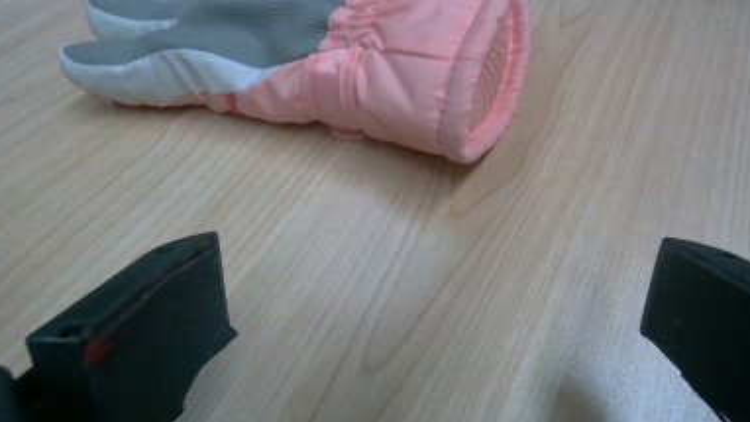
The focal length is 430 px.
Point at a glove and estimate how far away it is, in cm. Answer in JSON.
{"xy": [395, 69], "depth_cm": 13.6}
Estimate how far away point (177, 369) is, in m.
0.07
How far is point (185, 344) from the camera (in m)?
0.07
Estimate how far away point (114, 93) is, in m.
0.18
